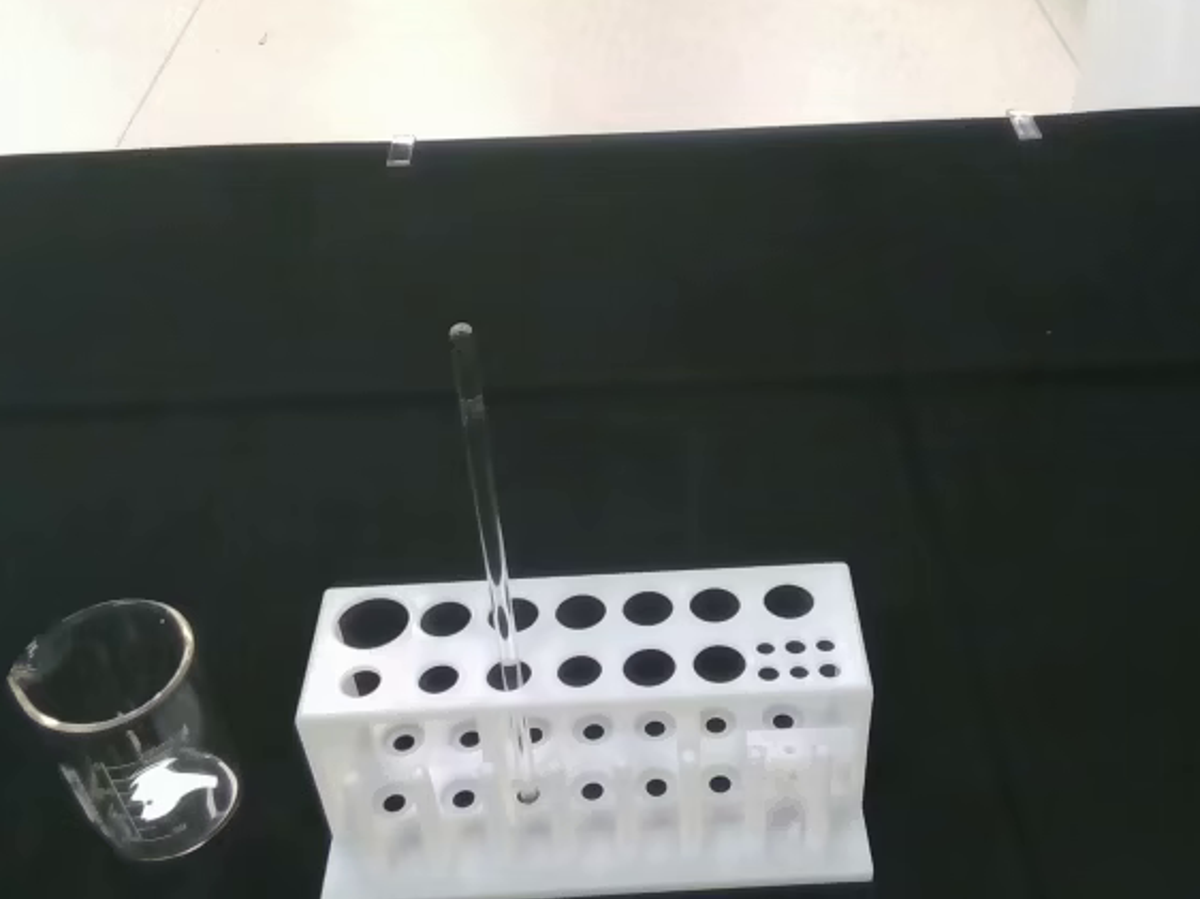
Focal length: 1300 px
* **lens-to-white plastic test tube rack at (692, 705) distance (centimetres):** 51.7
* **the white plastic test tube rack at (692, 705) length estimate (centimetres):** 22.6
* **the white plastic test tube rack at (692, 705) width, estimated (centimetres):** 13.1
